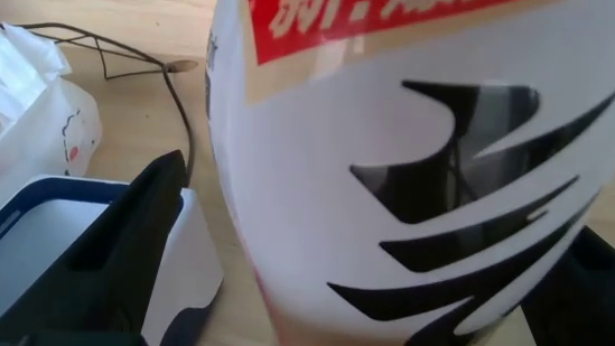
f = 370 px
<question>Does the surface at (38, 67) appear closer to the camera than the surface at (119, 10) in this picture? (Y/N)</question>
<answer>Y</answer>
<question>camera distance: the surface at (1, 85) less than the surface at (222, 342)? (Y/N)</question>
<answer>N</answer>
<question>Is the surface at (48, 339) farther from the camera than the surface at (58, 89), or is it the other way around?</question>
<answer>surface at (58, 89)</answer>
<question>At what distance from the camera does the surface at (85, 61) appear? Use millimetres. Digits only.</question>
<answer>532</answer>
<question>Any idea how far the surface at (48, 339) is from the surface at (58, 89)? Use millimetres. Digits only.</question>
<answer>284</answer>
